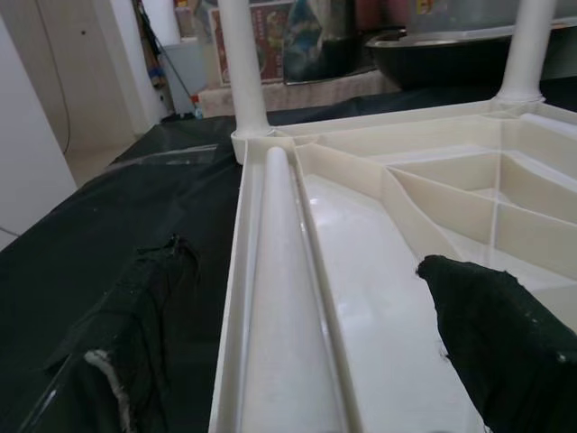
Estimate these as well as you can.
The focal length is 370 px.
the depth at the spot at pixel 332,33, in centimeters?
I'd estimate 94.5 centimeters.
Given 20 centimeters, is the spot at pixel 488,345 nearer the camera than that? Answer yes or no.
Yes.
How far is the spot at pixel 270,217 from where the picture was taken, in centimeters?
It's roughly 23.5 centimeters from the lens.
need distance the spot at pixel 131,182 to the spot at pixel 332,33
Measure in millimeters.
Best guess: 738 millimeters.
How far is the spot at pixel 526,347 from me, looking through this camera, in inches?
Its depth is about 2.5 inches.
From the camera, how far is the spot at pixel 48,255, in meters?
About 0.305 meters from the camera.
